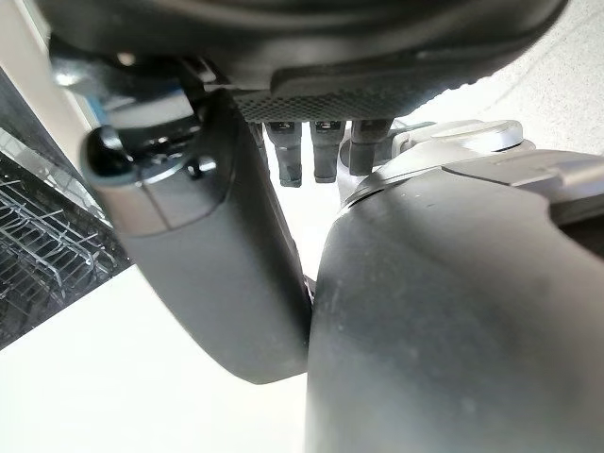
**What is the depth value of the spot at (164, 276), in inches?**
~2.2 inches

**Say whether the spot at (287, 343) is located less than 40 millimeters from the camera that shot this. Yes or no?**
no

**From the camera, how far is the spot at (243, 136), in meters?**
~0.053 meters

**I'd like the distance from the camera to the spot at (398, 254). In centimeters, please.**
~7.0 centimeters

